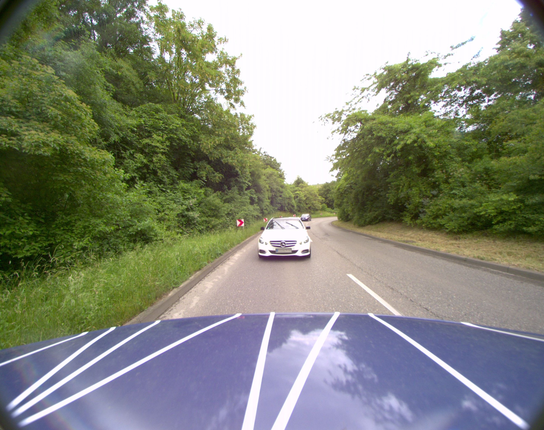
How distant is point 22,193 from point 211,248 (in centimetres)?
434

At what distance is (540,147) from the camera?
201 inches

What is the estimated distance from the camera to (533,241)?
5854mm

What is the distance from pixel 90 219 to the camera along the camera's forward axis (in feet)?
18.1

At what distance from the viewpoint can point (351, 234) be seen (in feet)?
47.7

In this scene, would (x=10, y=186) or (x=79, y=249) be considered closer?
(x=10, y=186)

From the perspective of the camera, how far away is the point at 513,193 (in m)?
6.21

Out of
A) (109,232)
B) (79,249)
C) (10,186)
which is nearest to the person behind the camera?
(10,186)

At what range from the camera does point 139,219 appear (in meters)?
7.27

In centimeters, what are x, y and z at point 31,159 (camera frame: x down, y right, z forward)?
(-79, -335, 265)

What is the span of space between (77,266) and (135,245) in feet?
6.46

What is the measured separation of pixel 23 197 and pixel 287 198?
146 ft

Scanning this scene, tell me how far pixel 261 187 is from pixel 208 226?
49.9 feet

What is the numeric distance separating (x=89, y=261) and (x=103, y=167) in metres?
2.95

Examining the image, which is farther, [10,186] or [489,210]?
[489,210]

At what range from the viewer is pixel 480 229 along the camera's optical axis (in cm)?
751

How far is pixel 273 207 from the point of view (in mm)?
34519

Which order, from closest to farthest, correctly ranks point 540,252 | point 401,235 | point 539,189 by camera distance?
point 540,252 → point 539,189 → point 401,235

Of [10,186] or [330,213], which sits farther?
[330,213]

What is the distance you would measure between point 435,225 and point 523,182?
384 cm

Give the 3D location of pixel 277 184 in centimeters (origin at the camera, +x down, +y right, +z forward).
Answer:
(-611, 77, 3605)

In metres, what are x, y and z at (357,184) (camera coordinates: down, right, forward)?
(-3.02, 7.82, 17.59)

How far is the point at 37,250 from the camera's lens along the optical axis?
11.4ft
